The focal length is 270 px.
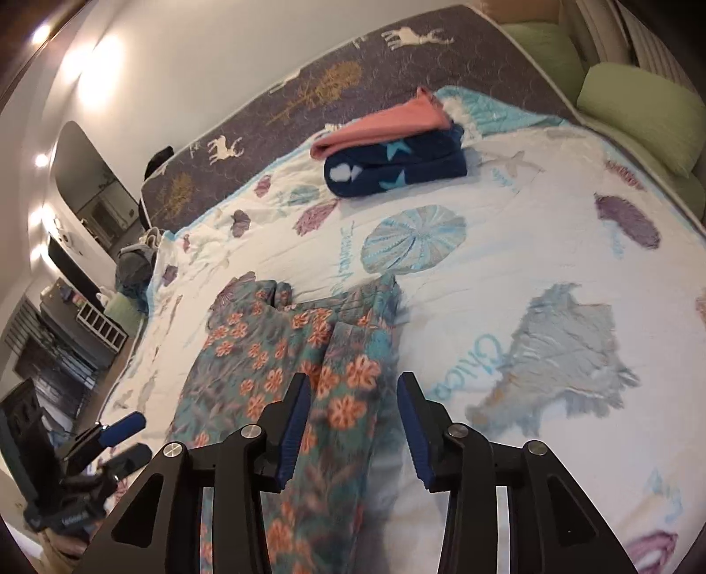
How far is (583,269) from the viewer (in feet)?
0.50

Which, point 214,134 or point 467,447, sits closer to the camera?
point 467,447

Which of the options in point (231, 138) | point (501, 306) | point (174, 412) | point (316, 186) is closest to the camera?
point (501, 306)

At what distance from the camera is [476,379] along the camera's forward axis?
0.460ft

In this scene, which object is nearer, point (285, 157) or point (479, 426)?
point (479, 426)

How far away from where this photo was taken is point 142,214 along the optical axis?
1.18 metres

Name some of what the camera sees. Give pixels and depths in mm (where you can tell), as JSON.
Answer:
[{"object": "seashell-print quilt", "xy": [551, 248], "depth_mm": 178}, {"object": "floral garment", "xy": [274, 353]}]

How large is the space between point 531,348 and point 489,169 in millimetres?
283

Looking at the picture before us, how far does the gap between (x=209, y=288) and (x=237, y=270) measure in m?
0.09

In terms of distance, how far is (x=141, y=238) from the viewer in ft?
3.48

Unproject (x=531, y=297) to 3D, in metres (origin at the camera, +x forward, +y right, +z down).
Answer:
(0.157, 0.119, -0.008)

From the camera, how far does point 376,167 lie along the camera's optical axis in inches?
13.65

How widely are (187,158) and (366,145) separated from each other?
50.08 inches

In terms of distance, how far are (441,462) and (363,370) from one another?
8.1 centimetres

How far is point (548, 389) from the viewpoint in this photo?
0.12 meters

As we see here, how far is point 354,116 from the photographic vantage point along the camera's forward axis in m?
0.74

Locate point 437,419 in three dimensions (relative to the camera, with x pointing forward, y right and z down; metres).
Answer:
(0.086, 0.028, 0.038)

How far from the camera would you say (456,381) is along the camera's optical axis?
0.14 metres
